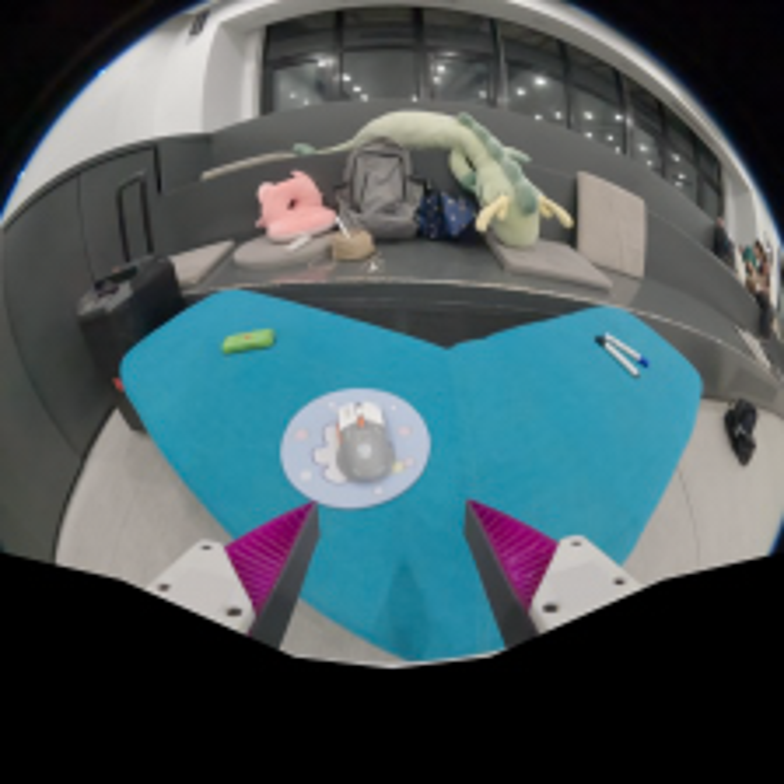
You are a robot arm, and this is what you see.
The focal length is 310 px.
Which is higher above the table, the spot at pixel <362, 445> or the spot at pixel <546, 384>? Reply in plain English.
It's the spot at pixel <362, 445>.
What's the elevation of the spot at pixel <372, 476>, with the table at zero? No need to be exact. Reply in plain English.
Its height is 2 centimeters.
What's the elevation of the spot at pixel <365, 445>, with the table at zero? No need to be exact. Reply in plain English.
Its height is 4 centimeters.
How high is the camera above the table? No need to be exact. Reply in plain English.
It's 33 centimeters up.
